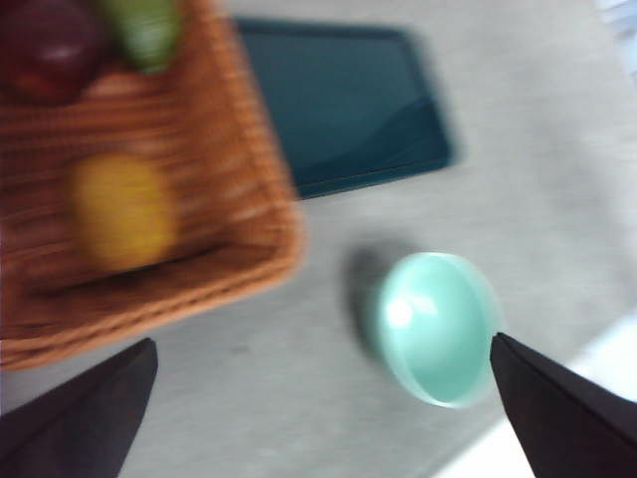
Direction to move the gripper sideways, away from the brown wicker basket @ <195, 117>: right.
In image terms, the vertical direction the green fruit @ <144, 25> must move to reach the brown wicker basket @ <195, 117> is down.
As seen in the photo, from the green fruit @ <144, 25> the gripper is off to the right.
